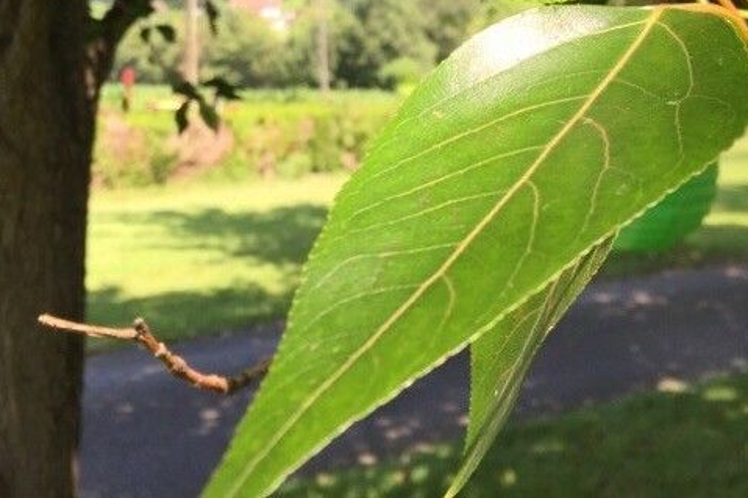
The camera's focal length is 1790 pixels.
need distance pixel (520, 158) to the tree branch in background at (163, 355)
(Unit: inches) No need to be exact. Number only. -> 10
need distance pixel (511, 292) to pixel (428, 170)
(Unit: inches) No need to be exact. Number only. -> 3
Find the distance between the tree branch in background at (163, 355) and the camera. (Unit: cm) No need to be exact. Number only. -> 88
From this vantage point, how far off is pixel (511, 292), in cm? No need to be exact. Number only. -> 66
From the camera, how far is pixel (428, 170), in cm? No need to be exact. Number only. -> 73
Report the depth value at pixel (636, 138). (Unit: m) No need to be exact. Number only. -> 0.74
